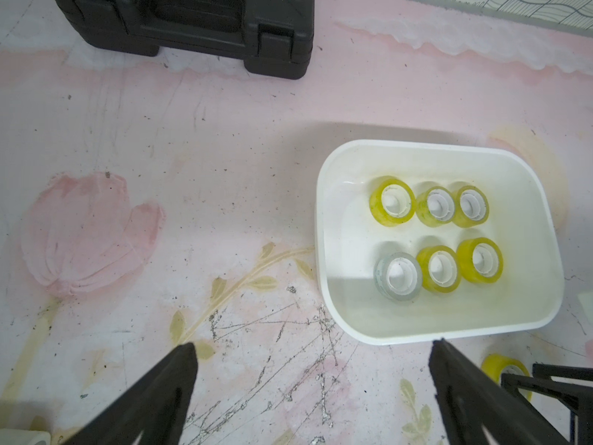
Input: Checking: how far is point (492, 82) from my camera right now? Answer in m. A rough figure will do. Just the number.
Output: 0.34
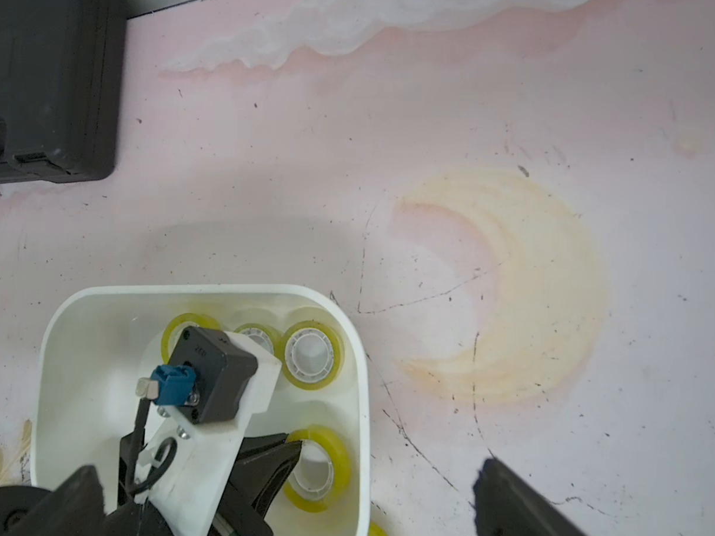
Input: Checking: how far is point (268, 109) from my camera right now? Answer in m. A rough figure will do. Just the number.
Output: 0.33
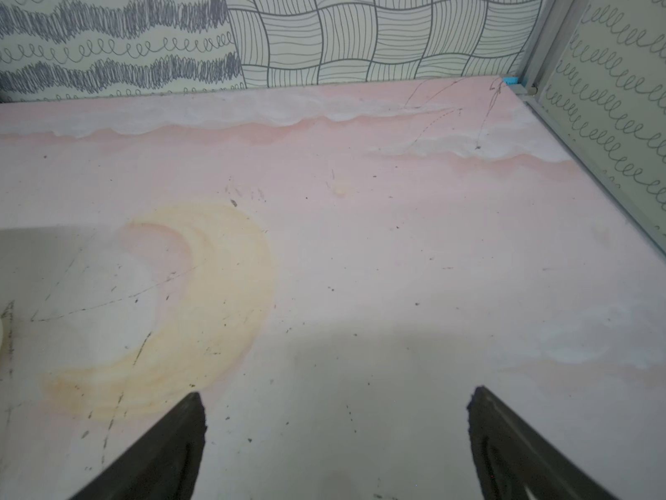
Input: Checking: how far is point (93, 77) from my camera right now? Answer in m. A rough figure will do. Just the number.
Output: 0.38
